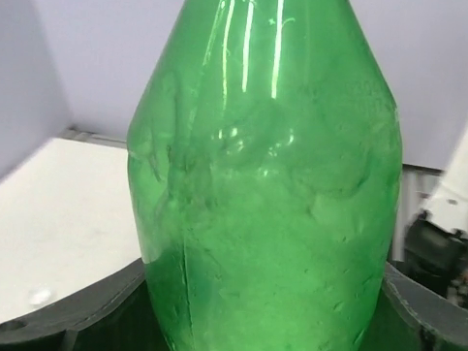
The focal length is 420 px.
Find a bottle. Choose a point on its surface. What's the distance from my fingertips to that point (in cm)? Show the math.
Where the fingertips would meet: pixel (267, 248), depth ≈ 14.9 cm
Bottle: pixel (265, 137), depth ≈ 7.2 cm
Ahead = object depth − fingertip depth = 7.2 − 14.9 = -7.7 cm
Right of the fingertips ≈ 0.2 cm
Down from the fingertips ≈ -2.8 cm
Total distance = √(ahead² + right² + down²) = √((-7.7)² + 0.2² + (-2.8)²) = 8.2 cm
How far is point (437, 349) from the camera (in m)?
0.064
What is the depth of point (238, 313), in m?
0.086
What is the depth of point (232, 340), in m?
0.090
